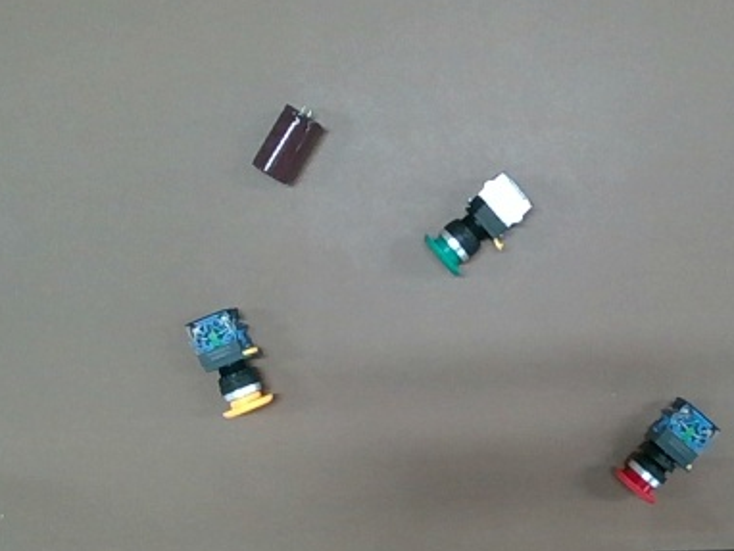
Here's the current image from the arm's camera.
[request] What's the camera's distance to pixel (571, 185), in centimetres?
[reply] about 54.8 cm
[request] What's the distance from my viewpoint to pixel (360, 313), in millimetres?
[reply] about 578 mm
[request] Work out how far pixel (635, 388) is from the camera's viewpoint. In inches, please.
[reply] about 21.6 in
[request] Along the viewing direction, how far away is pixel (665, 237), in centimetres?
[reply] about 53.9 cm
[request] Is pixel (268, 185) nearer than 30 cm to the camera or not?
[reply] no
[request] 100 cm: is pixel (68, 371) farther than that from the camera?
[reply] no
